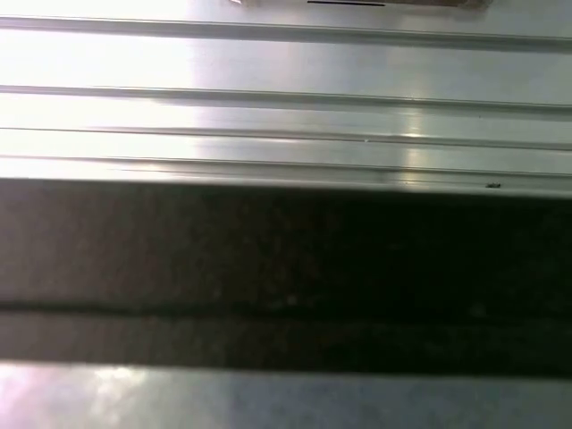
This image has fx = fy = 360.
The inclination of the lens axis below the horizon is 89°.
